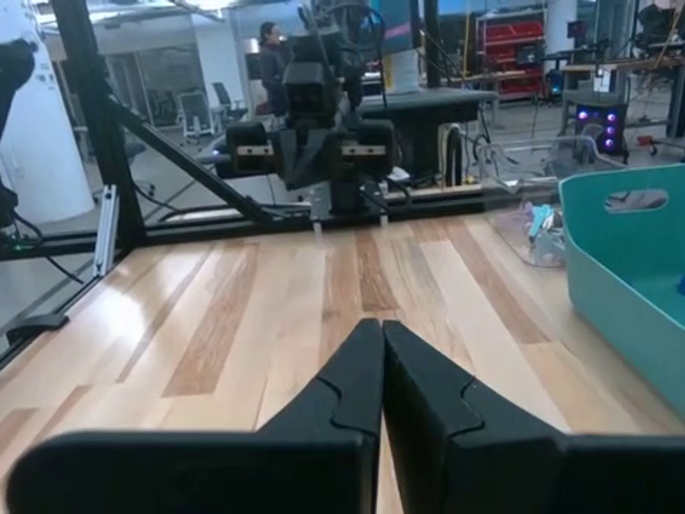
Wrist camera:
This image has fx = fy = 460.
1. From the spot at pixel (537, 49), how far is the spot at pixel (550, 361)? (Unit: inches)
The direct distance between the spot at pixel (537, 49) and the spot at pixel (550, 361) works out to 175.1 in.
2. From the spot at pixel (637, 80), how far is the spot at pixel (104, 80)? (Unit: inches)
The direct distance between the spot at pixel (637, 80) and the spot at pixel (104, 80) works out to 169.2 in.
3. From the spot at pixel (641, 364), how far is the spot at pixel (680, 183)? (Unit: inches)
The direct distance between the spot at pixel (641, 364) and the spot at pixel (680, 183) works out to 8.5 in.
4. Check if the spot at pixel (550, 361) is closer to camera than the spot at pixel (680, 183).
Yes
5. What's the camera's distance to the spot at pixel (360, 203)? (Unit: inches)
The spot at pixel (360, 203) lies at roughly 29.5 in from the camera.
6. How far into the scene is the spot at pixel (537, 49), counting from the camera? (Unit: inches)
From where the picture was taken, the spot at pixel (537, 49) is about 160.8 in away.
